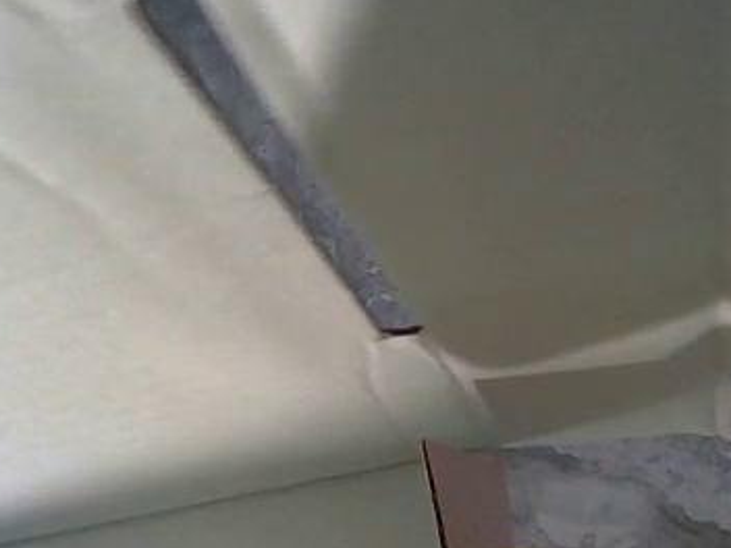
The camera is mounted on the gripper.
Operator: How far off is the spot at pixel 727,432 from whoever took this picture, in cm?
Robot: 15.4cm
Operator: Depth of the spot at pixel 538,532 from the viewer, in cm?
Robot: 17.1cm
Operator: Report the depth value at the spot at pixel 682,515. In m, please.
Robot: 0.157m
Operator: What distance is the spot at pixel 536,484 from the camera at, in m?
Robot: 0.173m
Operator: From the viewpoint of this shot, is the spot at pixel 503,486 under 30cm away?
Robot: Yes
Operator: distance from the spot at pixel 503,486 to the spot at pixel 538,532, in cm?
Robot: 1.2cm
